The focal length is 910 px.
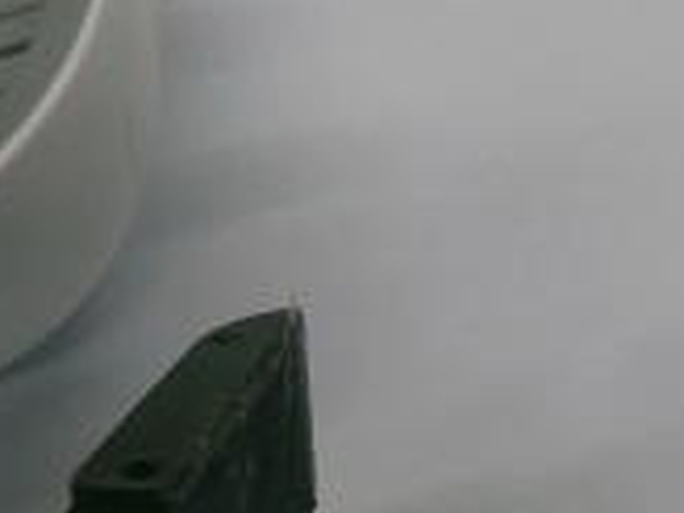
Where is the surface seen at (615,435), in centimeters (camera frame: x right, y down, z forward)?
(4.3, 2.8, 13.8)

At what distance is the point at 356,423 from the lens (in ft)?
0.469

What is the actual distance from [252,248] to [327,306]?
0.018 metres

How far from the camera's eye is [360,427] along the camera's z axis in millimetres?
143

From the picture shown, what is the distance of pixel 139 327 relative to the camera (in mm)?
156

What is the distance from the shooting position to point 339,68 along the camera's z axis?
190 mm

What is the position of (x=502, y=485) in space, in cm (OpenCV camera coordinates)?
(2.5, 3.5, 13.5)

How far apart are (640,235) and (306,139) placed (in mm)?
66

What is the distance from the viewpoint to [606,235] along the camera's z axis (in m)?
0.161

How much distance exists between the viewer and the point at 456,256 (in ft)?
0.527

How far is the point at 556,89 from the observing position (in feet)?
0.603

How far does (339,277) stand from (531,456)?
0.151 feet

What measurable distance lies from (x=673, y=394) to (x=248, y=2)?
12.3 cm

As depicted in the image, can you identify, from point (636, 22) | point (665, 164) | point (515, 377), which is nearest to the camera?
point (515, 377)

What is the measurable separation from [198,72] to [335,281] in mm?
59

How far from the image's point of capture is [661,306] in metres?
0.151

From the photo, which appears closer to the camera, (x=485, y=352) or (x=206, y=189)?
(x=485, y=352)

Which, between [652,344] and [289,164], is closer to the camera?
[652,344]

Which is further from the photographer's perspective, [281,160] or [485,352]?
[281,160]

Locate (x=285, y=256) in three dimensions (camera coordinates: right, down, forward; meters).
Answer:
(-0.009, 0.000, 0.163)

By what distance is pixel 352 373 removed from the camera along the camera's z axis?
14.9cm

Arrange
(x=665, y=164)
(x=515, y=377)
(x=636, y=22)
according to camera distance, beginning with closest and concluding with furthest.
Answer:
(x=515, y=377) < (x=665, y=164) < (x=636, y=22)
